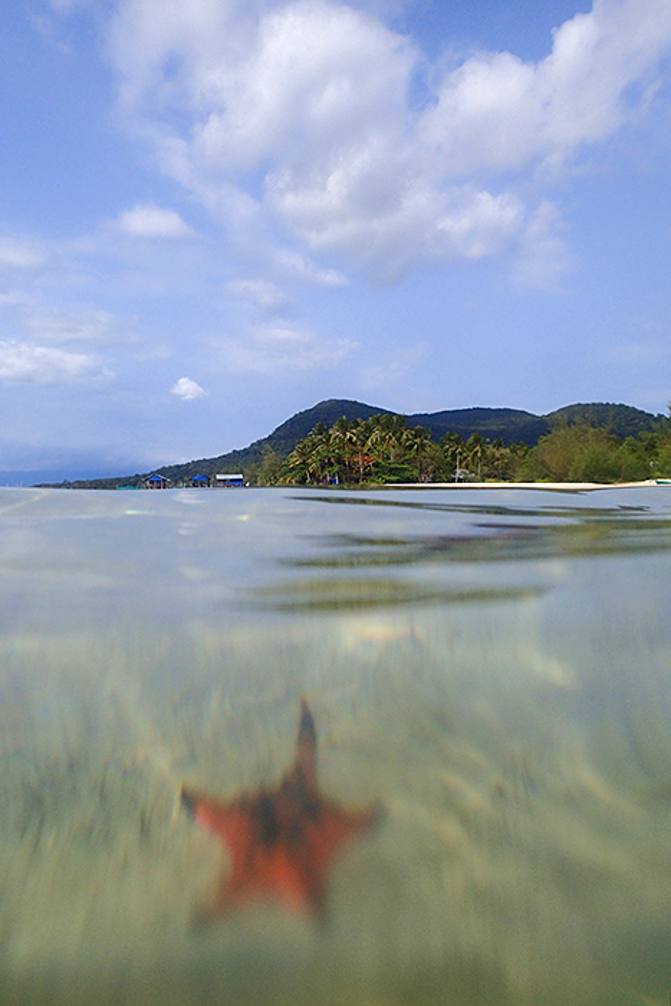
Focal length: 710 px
* **measured depth of the red starfish near 282,834 (inches):** 29.5
* **the surface at 358,746 / the red starfish near 282,834 distance (inches):** 4.7
* **the surface at 273,750 distance from viewpoint (inches):** 30.9
* **the surface at 219,775 distance from lens (inches):** 30.4
* **the surface at 283,802 depth value (inches):** 29.9
* **the surface at 358,746 depth (inches):** 30.9
* **Distance (the surface at 283,802, the surface at 219,775) (inches):** 3.0
